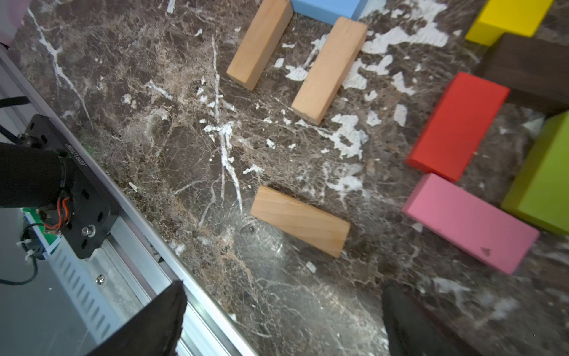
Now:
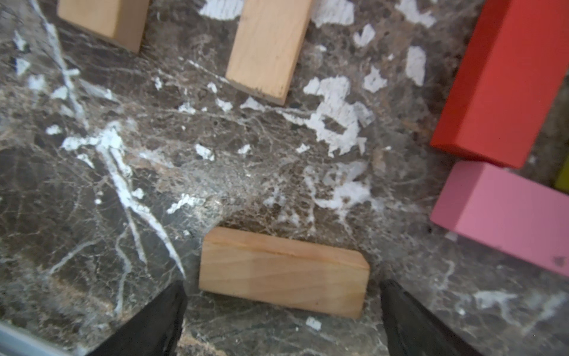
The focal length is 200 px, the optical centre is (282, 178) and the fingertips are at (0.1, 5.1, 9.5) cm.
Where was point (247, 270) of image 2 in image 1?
[278, 208]
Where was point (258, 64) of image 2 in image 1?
[308, 102]
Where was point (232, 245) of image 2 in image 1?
[273, 193]
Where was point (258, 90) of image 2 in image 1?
[305, 114]
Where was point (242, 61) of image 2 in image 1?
[300, 99]
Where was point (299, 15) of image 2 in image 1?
[333, 82]
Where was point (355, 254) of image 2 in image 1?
[345, 221]
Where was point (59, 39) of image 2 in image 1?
[219, 81]
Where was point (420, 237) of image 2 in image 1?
[394, 223]
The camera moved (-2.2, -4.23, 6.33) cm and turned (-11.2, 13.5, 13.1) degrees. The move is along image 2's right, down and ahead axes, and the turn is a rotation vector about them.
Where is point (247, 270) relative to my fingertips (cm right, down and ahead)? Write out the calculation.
In image 1: (278, 208)
Lens distortion: small
With the camera's turn undone = (278, 208) rotated by (11.2, -13.5, -13.1) degrees = (233, 175)
Shift in y = 175 − 270 = -95 px
Pixels from centre = 175 − 178 = -3 px
Depth = (focal length × move down − pixels from centre × move ahead) ÷ shift = (200 × (-4.23) − (-3) × 6.33) ÷ (-95) = (-846 − (-18.99)) ÷ (-95) = -827.01 ÷ (-95) = 8.7 cm
Right of the camera ≈ -1.5 cm
Down from the camera ≈ 3.7 cm
Offset = (right, down, depth) − fingertips = (-1.5, 3.7, 8.7) − (0.1, 5.1, 9.5) = (-1.6, -1.4, -0.8) cm
Between the fingers? maybe
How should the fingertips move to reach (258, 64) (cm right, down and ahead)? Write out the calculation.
In image 1: (308, 102)
Lens distortion: small, but non-square pixels can throw off triangulation
Depth ≈ 7.9 cm
Right of the camera ≈ -0.9 cm
Down from the camera ≈ -4.2 cm
Offset = (right, down, depth) − fingertips = (-0.9, -4.2, 7.9) − (0.1, 5.1, 9.5) = (-1.0, -9.3, -1.6) cm
Between the fingers? no
